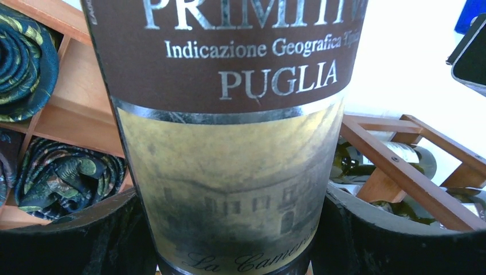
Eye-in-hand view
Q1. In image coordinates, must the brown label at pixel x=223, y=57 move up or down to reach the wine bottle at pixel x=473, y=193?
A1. Down.

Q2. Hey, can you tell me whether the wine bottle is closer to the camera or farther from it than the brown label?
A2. Farther.

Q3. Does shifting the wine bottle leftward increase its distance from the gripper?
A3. No.

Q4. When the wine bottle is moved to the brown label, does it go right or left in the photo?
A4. Left.

